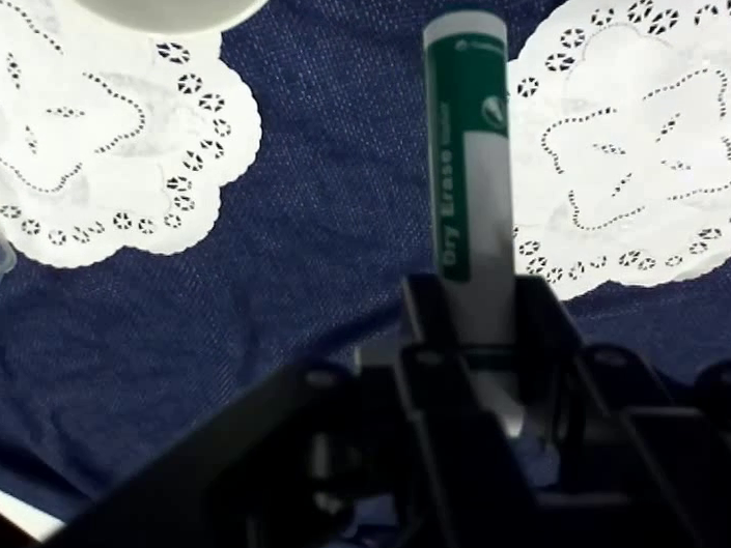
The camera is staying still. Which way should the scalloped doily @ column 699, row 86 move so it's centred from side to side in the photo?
Left

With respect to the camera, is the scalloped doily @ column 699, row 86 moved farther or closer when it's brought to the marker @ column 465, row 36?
Closer

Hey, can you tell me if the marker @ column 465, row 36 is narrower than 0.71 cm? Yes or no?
No

